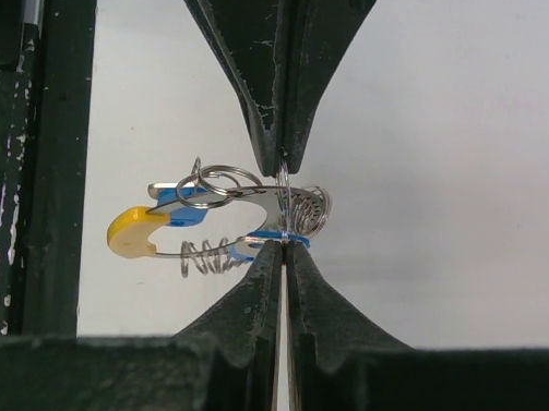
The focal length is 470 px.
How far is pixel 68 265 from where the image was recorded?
1.074 ft

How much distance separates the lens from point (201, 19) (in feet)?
0.337

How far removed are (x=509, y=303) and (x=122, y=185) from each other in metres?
0.364

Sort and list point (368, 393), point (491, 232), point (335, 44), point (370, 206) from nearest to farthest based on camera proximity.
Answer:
point (368, 393) → point (335, 44) → point (370, 206) → point (491, 232)

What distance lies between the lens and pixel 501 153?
1.616 ft

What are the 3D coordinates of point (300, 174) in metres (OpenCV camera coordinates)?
(0.023, -0.026, 0.403)

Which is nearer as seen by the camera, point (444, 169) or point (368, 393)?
point (368, 393)

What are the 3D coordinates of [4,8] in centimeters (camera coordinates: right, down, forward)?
(-19.8, -14.5, 34.6)

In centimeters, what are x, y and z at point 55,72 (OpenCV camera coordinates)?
(-16.8, -10.2, 36.1)

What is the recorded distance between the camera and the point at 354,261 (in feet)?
1.302

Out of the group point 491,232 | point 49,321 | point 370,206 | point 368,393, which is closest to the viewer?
point 368,393

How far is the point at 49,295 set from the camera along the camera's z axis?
1.046ft

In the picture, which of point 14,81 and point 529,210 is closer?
point 14,81

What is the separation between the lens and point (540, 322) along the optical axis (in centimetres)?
44.6

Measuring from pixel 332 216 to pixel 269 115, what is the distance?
276 millimetres

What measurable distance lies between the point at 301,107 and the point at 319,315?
66 millimetres

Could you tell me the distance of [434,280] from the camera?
1.374ft

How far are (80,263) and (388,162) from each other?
27.6 cm

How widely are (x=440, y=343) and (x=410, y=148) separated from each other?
18.3cm

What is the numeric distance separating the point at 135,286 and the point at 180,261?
0.117ft

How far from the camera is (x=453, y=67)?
506mm

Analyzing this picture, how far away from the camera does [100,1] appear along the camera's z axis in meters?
0.385
